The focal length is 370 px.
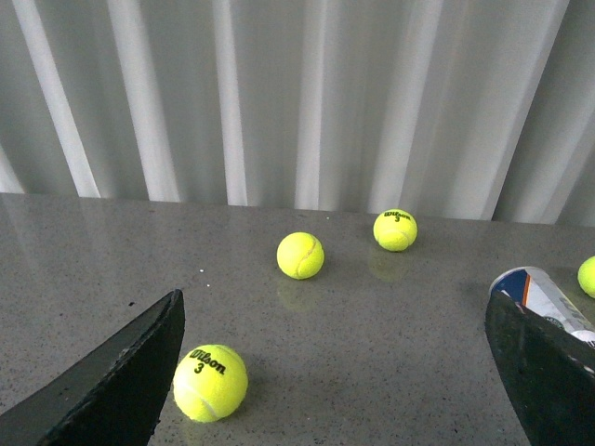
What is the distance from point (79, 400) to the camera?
0.06 meters

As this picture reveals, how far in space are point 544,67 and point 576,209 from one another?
0.30 meters

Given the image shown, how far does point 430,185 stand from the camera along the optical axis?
70.3 centimetres

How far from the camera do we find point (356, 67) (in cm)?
58.8

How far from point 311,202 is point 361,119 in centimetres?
17.6

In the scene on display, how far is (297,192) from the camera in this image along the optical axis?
0.71m

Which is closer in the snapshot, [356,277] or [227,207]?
[356,277]

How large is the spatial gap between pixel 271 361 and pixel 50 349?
24.5 cm

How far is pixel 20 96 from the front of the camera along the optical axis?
25.31 inches

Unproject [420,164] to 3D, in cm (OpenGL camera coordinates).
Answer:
(22.4, 11.6, -67.2)

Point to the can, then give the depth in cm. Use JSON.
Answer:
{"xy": [548, 299], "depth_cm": 34.6}

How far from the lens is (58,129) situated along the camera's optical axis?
2.118ft

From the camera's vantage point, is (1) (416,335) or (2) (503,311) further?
(1) (416,335)

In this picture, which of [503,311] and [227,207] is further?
[227,207]

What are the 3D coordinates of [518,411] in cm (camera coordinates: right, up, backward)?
(5.2, -4.3, -8.7)

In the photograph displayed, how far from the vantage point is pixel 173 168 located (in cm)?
68.1

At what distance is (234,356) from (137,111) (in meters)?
0.47

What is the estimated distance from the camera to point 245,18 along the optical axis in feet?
1.79
